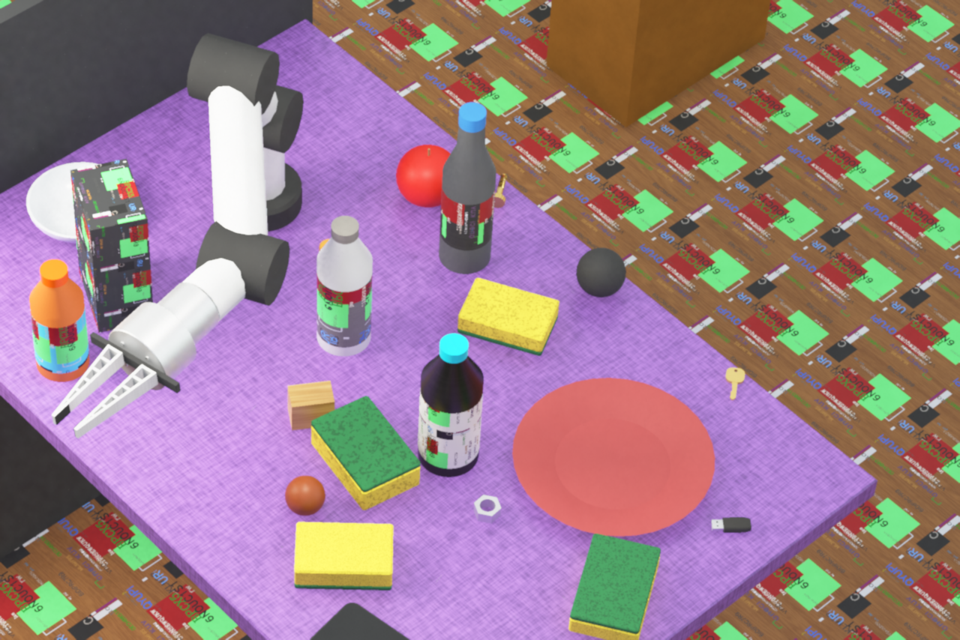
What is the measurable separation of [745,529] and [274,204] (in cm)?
67.5

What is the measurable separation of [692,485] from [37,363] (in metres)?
0.73

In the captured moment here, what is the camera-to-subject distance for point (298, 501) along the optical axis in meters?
3.09

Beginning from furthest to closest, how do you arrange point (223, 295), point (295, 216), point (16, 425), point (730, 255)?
1. point (730, 255)
2. point (16, 425)
3. point (295, 216)
4. point (223, 295)

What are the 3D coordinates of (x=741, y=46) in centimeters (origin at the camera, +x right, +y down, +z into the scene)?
(40.5, -42.4, 455.0)

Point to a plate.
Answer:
[613,456]

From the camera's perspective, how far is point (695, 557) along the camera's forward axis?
3.10 m

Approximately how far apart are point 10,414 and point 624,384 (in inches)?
34.53

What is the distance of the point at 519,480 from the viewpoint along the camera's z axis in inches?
123.55

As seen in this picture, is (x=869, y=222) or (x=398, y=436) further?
(x=869, y=222)

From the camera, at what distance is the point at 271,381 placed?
323.9cm

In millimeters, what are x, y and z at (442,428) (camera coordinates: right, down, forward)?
(-40, 115, 3100)

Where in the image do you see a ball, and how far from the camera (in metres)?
(601, 272), 3.300 metres

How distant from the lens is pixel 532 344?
10.721 feet

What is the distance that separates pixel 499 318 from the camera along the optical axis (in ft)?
10.75

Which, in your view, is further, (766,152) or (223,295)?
(766,152)

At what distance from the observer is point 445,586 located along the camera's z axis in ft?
10.05

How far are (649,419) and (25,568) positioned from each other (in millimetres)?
1038

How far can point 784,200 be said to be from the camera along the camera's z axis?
4.36 meters
